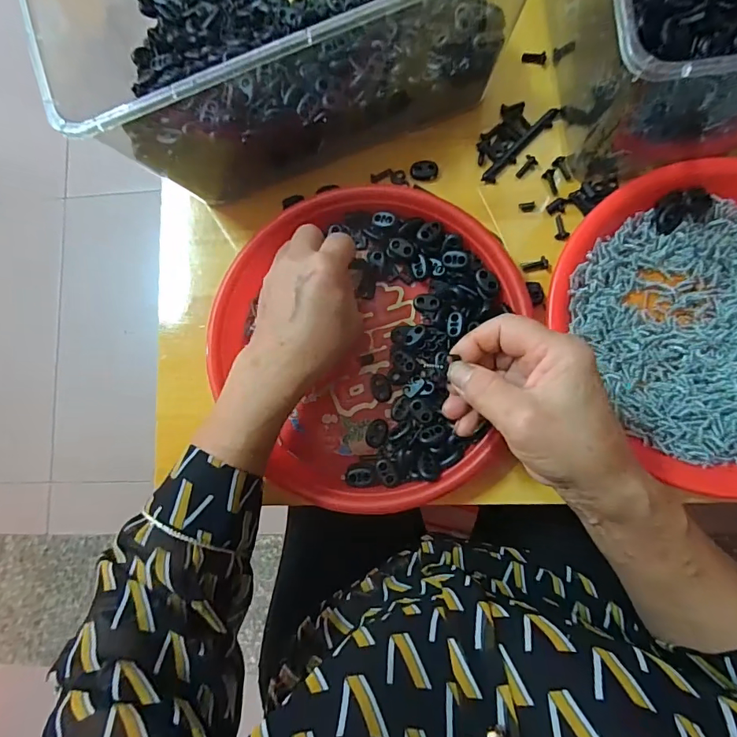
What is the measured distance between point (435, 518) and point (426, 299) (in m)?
0.32

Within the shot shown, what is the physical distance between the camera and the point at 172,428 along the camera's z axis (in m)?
0.38

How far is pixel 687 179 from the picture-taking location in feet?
1.07

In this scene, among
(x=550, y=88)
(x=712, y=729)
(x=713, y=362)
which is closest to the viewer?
(x=712, y=729)

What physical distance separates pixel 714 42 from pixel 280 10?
1.065 ft

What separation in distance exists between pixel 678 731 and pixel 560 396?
14.2 cm

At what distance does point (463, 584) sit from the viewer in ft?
0.88

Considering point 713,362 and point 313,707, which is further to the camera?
point 713,362

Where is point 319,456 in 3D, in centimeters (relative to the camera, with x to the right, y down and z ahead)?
(-3.8, 6.8, 35.4)

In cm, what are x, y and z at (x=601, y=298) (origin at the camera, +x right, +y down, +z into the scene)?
(16.9, -5.1, 32.9)

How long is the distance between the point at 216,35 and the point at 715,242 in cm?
40.7

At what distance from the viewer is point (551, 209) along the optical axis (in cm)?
35.3

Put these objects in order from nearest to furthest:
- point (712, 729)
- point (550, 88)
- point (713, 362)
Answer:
1. point (712, 729)
2. point (713, 362)
3. point (550, 88)

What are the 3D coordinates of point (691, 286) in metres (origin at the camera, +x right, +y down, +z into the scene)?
(0.235, -0.060, 0.330)

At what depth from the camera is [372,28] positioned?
13.52 inches

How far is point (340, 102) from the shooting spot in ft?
1.03

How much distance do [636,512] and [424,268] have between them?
212 millimetres

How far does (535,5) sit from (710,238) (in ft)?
0.75

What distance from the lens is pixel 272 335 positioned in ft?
0.95

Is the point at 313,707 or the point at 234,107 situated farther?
the point at 234,107

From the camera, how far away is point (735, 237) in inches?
12.87

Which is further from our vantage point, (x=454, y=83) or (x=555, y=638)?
(x=454, y=83)

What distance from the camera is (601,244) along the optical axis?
33.2 cm
